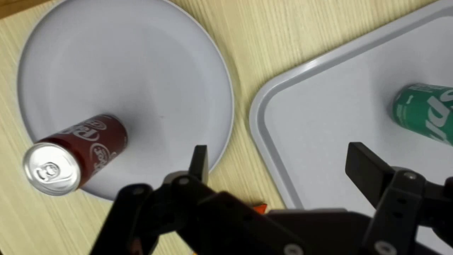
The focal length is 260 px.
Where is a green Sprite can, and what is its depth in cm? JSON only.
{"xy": [422, 107], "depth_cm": 27.0}
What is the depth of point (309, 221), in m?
0.089
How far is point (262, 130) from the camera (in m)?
0.323
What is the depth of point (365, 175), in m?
0.137
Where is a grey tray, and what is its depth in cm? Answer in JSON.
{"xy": [320, 105], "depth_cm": 32.4}
